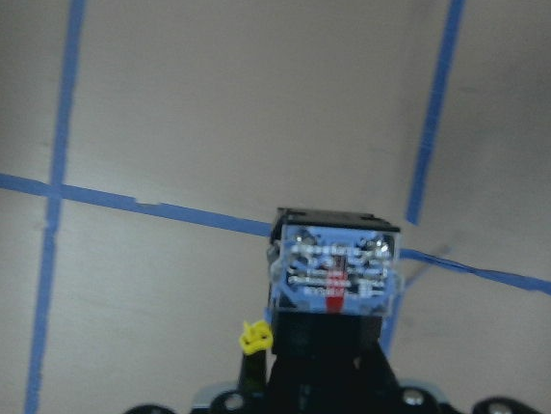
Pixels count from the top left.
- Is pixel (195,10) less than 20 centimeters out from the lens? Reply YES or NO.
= NO
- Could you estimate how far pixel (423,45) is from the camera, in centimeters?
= 29.3
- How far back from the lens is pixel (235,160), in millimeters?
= 303
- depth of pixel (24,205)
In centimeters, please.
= 30.5
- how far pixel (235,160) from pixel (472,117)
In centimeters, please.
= 16.3
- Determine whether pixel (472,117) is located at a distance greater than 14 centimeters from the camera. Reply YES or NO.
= YES
